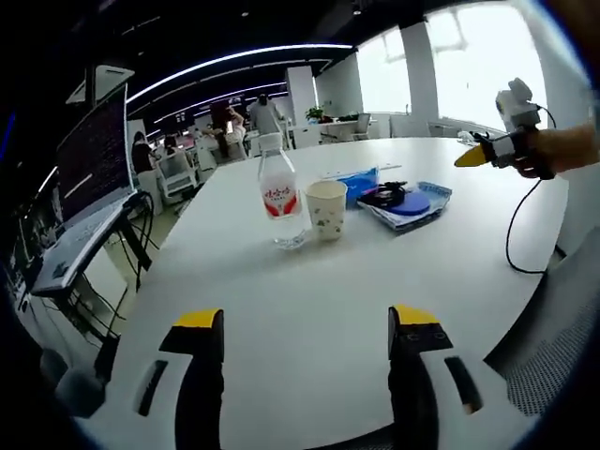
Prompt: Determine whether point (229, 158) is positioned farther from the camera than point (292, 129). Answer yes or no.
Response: No.

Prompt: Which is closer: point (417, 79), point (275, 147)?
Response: Point (275, 147).

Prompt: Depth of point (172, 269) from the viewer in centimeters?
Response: 30.6 cm.

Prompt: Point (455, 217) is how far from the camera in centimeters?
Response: 31.7 cm.

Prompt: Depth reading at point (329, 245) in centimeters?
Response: 31.2 cm.

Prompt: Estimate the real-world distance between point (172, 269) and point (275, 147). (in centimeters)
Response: 28.8 cm.

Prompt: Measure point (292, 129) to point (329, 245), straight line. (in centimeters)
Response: 312.6 cm.

